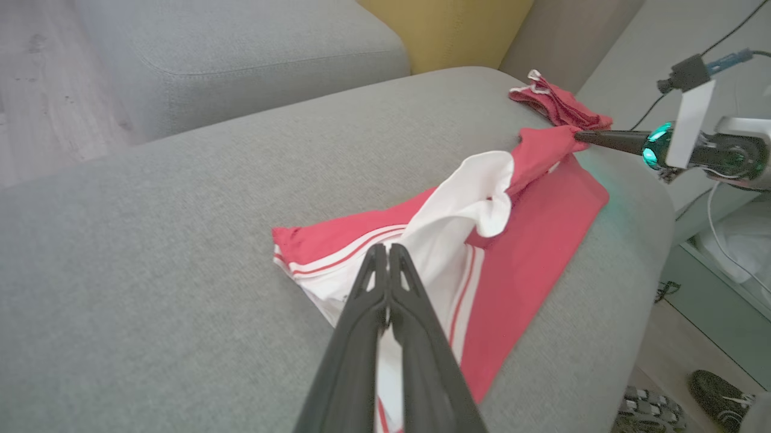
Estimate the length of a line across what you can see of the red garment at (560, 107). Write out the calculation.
True size ≈ 5.4 cm
Opposite edges: (552, 121), (570, 92)
Apparent size = √((570 − 552)² + (121 − 92)²) = 34 px
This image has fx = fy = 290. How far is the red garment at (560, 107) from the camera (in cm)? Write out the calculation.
Depth = focal length × true size / apparent size = 290 × 5.4 / 34 = 46.1 cm
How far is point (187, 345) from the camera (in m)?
0.18
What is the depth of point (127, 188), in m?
0.24
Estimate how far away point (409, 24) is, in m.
0.71
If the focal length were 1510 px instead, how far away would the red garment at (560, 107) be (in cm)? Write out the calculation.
Depth = focal length × true size / apparent size = 1510 × 5.4 / 34 = 239.8 cm
